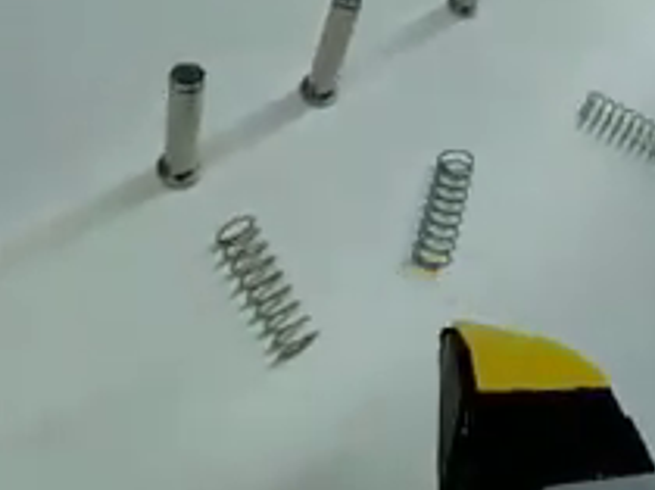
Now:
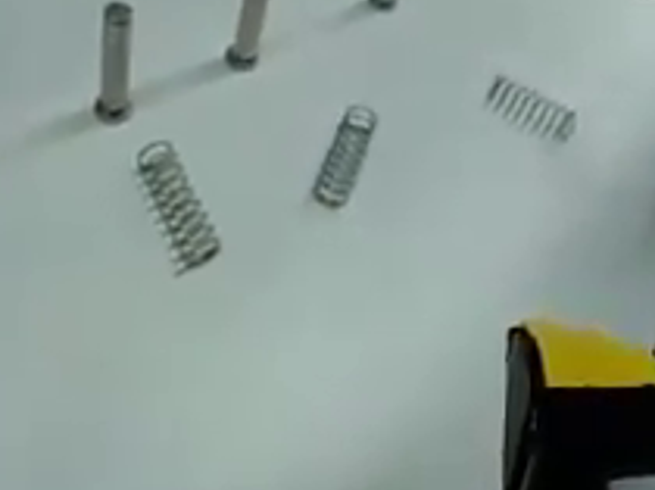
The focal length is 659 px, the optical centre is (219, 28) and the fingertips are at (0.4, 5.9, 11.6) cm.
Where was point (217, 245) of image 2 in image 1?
[312, 330]
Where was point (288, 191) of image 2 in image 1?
[383, 257]
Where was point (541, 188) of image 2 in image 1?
[642, 217]
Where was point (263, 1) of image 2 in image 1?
[346, 37]
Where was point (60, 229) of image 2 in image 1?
[133, 325]
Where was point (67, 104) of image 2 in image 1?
[125, 164]
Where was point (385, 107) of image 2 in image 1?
[480, 145]
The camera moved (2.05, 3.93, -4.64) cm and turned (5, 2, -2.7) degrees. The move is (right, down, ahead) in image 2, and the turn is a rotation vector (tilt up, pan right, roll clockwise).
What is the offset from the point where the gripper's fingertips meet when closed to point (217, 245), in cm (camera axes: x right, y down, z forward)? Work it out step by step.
In image 1: (312, 330)
Lens distortion: too large to triangulate
Depth ≈ 24.8 cm
Right of the camera ≈ -0.1 cm
Down from the camera ≈ 8.5 cm
Offset = (right, down, depth) - fingertips = (-0.1, 8.5, 24.8) - (0.4, 5.9, 11.6) = (-0.5, 2.6, 13.2) cm
If I closed now, would that point be between the fingertips? no
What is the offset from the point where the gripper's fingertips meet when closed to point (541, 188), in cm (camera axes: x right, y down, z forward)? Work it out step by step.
In image 1: (642, 217)
Lens distortion: too large to triangulate
Depth ≈ 29.3 cm
Right of the camera ≈ 16.0 cm
Down from the camera ≈ 8.0 cm
Offset = (right, down, depth) - fingertips = (16.0, 8.0, 29.3) - (0.4, 5.9, 11.6) = (15.6, 2.1, 17.7) cm
If I closed now, would that point be between the fingertips? no
